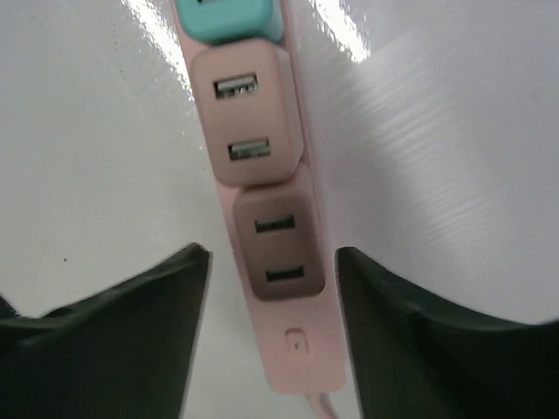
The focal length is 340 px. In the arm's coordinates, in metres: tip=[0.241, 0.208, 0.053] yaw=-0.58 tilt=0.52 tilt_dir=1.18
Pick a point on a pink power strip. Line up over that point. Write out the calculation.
Pink power strip: pixel (298, 331)
Where the gripper would land: (271, 249)
Error right in the image ≈ 0.013 m
Error up in the image ≈ -0.054 m
Image right, in the arm's axes = (cos(yaw), sin(yaw)) = (cos(-0.58), sin(-0.58)) = (0.836, -0.548)
Image up, in the arm's axes = (-sin(yaw), cos(yaw)) = (0.548, 0.836)
Move = error right × image right + error up × image up = 0.013 × (0.836, -0.548) + (-0.054) × (0.548, 0.836) = (-0.019, -0.052) m
Goal = tip + move = (0.241, 0.208) + (-0.019, -0.052) = (0.222, 0.156) m
Length of the move = √((-0.019)² + (-0.052)²) = 0.055 m
Already lined up (within 0.02 m)? 0.055 ≥ 0.02, so no
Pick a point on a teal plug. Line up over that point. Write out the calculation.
Teal plug: pixel (216, 22)
Where the gripper would land: (271, 249)
Error right in the image ≈ -0.010 m
Error up in the image ≈ 0.084 m
Image right, in the arm's axes = (cos(yaw), sin(yaw)) = (cos(-0.58), sin(-0.58)) = (0.836, -0.548)
Image up, in the arm's axes = (-sin(yaw), cos(yaw)) = (0.548, 0.836)
Move = error right × image right + error up × image up = -0.010 × (0.836, -0.548) + 0.084 × (0.548, 0.836) = (0.038, 0.076) m
Goal = tip + move = (0.241, 0.208) + (0.038, 0.076) = (0.279, 0.284) m
Length of the move = √(0.038² + 0.076²) = 0.085 m
Already lined up (within 0.02 m)? 0.085 ≥ 0.02, so no
